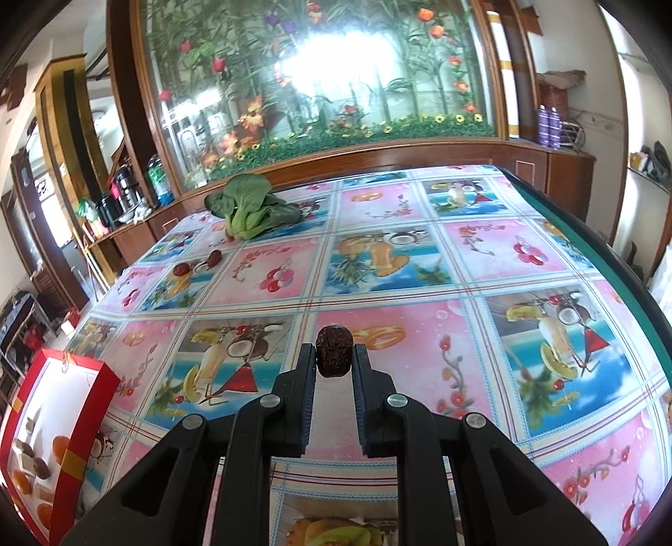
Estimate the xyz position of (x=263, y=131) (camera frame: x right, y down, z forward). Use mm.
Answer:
(-349, -761, 1094)

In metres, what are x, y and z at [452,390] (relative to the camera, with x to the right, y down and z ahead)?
(0.076, 0.068, 0.142)

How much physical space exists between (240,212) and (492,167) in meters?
0.476

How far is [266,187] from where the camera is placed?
36.7 cm

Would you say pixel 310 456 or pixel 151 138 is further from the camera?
pixel 151 138

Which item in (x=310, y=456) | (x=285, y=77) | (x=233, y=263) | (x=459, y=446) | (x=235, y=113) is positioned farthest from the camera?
(x=235, y=113)

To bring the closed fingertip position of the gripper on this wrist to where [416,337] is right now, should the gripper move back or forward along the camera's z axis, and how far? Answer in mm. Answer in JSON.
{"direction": "forward", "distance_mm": 54}

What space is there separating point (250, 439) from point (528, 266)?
278 millimetres

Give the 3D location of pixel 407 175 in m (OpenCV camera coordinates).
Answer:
(0.139, -0.203, 0.442)

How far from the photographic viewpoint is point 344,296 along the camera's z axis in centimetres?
23.8

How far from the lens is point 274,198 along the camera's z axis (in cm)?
38.4

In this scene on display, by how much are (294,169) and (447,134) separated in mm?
765

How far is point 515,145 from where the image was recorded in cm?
88.6

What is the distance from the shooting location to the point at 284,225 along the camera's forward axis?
16.17 inches

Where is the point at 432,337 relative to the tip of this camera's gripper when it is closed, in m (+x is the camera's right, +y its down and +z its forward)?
(0.073, 0.003, 0.050)

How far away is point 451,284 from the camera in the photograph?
220mm

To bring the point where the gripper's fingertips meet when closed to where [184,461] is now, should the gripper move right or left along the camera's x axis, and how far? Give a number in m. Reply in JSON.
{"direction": "left", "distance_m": 0.040}

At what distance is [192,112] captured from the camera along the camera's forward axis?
3.342 feet

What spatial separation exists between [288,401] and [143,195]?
1.877 metres

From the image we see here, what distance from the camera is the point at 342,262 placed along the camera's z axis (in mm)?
284

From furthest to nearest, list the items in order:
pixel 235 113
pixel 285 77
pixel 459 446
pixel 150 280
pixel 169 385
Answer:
pixel 235 113 → pixel 285 77 → pixel 150 280 → pixel 169 385 → pixel 459 446

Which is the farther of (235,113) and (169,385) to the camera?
(235,113)

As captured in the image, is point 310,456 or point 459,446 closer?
point 459,446

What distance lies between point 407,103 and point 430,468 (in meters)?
1.352

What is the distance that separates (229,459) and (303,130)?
132.6 cm

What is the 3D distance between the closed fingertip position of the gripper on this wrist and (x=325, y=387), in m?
0.050

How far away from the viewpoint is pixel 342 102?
3.313 feet
